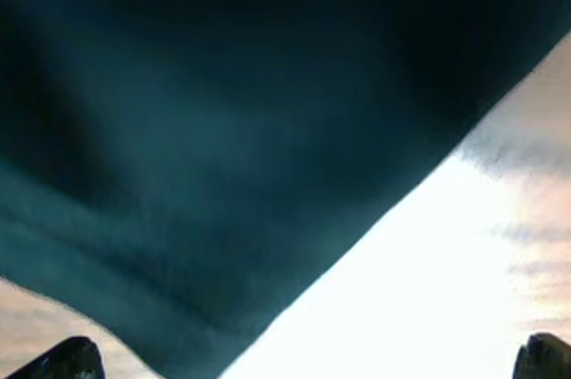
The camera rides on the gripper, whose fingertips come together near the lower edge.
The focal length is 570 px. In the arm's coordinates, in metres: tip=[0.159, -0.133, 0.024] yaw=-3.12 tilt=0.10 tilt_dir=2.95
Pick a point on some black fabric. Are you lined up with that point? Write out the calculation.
Black fabric: at (122, 60)
Going straight down, the gripper lands at: (293, 240)
Error right in the picture ≈ -0.032 m
Error up in the picture ≈ 0.043 m
Picture right, in the arm's axes = (cos(yaw), sin(yaw)) = (cos(-3.12), sin(-3.12)) = (-1.000, -0.022)
Picture up, in the arm's axes = (-sin(yaw), cos(yaw)) = (0.022, -1.000)
Move = error right * picture right + error up * picture up = -0.032 * (-1.000, -0.022) + 0.043 * (0.022, -1.000) = (0.033, -0.042) m
Target = tip + move = (0.159, -0.133) + (0.033, -0.042) = (0.192, -0.175) m
Distance to move = sqrt(0.033^2 + (-0.042)^2) = 0.053 m
Lined up (within 0.02 m)? 0.053 >= 0.02, so no
